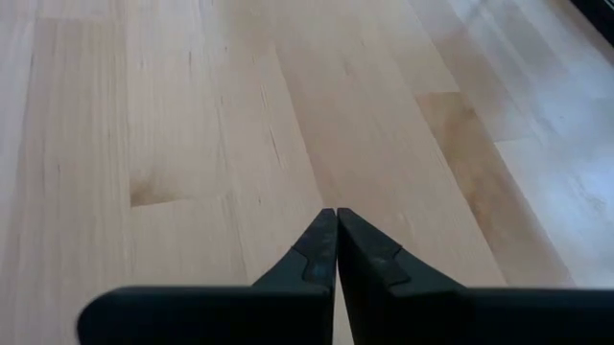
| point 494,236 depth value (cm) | 19.2 |
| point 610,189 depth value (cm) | 23.7 |
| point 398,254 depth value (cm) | 7.0 |
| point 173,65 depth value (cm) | 19.6 |
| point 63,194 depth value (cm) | 14.6 |
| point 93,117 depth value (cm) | 16.7 |
